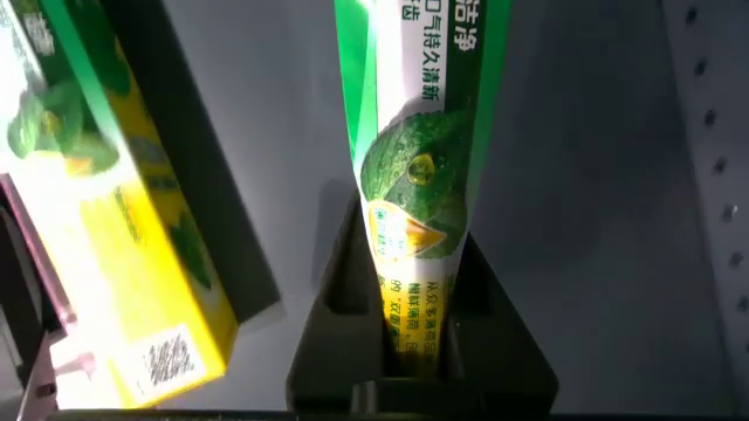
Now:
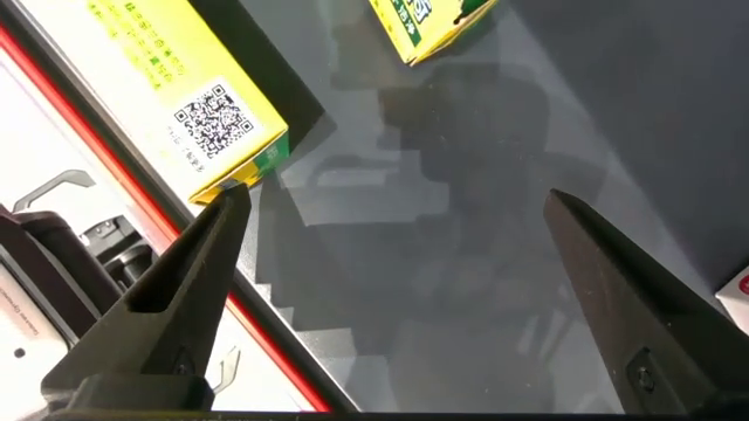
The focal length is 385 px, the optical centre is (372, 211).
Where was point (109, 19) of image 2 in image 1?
[108, 262]
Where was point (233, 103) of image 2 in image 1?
[186, 348]
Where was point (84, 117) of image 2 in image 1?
hidden
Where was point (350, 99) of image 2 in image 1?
[306, 295]
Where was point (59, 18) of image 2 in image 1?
[68, 253]
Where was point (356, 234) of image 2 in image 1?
[271, 401]
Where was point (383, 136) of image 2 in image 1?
hidden
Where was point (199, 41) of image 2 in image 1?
[176, 295]
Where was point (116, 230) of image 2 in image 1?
hidden
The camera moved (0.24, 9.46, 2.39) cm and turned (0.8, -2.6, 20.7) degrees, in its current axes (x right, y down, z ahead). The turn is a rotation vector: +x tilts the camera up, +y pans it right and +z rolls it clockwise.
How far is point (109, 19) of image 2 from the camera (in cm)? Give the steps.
In image 1: (108, 262)
Lens distortion: small
Corrected for the turn = (108, 262) rotated by (-0.8, 2.6, -20.7) degrees = (166, 351)
Shift in y = 351 - 19 = 332 px
Pixels from centre = 351 - 211 = 140 px
Depth = (focal length * move down - pixels from centre * move ahead) / shift = (385 * 9.46 - 140 * 2.39) / 332 = (3642.1 - 334.6) / 332 = 3307.5 / 332 = 10.0 cm
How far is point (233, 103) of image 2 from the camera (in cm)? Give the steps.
In image 1: (186, 348)
Lens distortion: small
Corrected for the turn = (186, 348) rotated by (-0.8, 2.6, -20.7) degrees = (266, 405)
Shift in y = 405 - 103 = 302 px
Pixels from centre = 405 - 211 = 194 px
Depth = (focal length * move down - pixels from centre * move ahead) / shift = (385 * 9.46 - 194 * 2.39) / 302 = (3642.1 - 463.66) / 302 = 3178.44 / 302 = 10.5 cm
